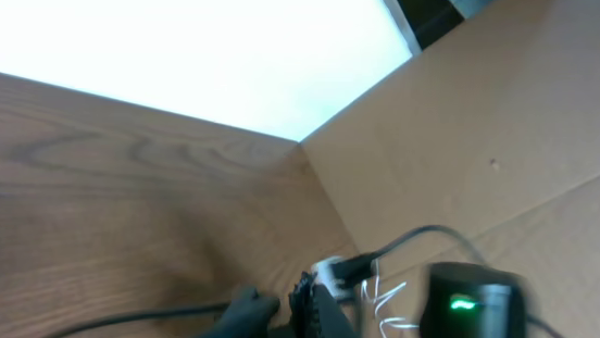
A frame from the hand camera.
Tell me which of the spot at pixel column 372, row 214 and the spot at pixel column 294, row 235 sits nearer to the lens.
spot at pixel column 294, row 235
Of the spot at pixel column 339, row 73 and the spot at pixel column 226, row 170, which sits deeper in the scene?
spot at pixel column 339, row 73
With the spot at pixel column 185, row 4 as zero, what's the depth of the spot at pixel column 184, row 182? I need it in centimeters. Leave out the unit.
9.3
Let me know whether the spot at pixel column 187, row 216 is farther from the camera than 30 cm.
Yep.
